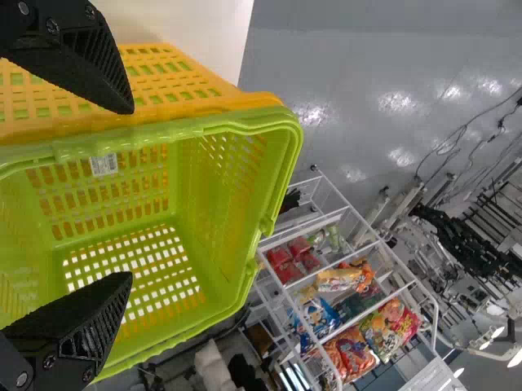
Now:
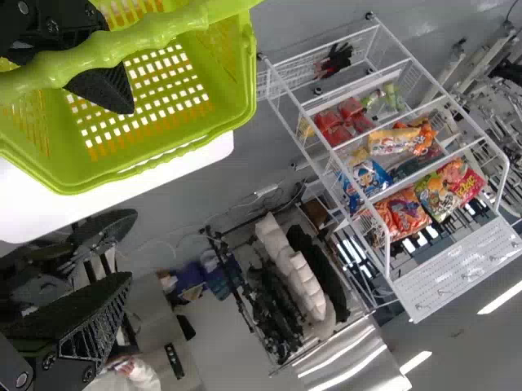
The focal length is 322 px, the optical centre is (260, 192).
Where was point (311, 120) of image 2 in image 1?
[264, 257]
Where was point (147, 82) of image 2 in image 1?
[146, 272]
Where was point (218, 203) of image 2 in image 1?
hidden
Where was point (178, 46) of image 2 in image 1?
[176, 239]
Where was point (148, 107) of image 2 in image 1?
[146, 298]
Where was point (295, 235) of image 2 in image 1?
[238, 367]
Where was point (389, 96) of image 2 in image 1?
[332, 236]
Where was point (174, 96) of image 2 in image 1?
[170, 288]
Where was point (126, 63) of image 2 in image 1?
[130, 254]
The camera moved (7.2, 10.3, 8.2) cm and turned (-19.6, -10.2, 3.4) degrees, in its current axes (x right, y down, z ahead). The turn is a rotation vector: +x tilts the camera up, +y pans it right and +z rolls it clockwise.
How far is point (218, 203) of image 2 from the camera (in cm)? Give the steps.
Same point in image 1: hidden, so can't triangulate
Depth ≈ 303.2 cm
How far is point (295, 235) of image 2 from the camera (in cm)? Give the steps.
Same point in image 1: (238, 367)
Lens distortion: small
Without the rotation = (238, 367) rotated by (19.6, 10.2, -3.4) degrees = (302, 242)
Disparity in x = 302 − 295 = 7 px, too small to triangulate
Depth ≈ 347.0 cm
